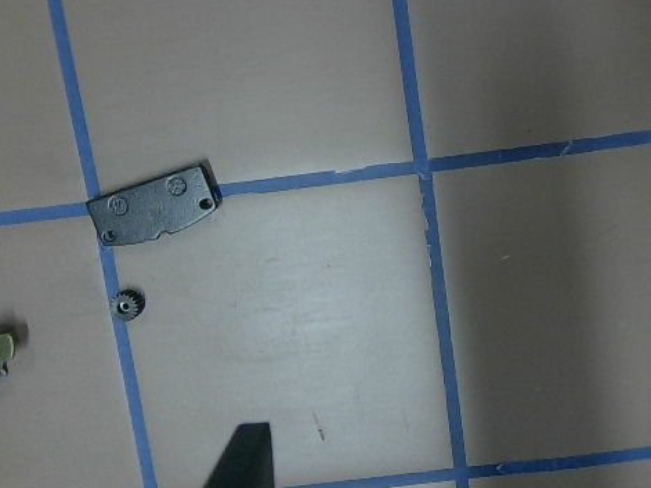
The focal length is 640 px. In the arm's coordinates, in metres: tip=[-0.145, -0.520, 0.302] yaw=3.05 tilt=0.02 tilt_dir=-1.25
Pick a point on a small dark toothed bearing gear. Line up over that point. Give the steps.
Small dark toothed bearing gear: pixel (129, 303)
Spot straight below the gripper: (438, 241)
Gap right in the image ≈ -0.227 m
Gap up in the image ≈ -0.041 m
Image right, in the arm's axes = (cos(yaw), sin(yaw)) = (cos(3.05), sin(3.05)) = (-0.996, 0.091)
Image up, in the arm's axes = (-sin(yaw), cos(yaw)) = (-0.091, -0.996)
Move = gap right × image right + gap up × image up = -0.227 × (-0.996, 0.091) + (-0.041) × (-0.091, -0.996) = (0.230, 0.020) m
Goal = tip + move = (-0.145, -0.520) + (0.230, 0.020) = (0.085, -0.500) m
Distance to move = √(0.230² + 0.020²) = 0.231 m
Already lined up (within 0.02 m)? 0.231 ≥ 0.02, so no
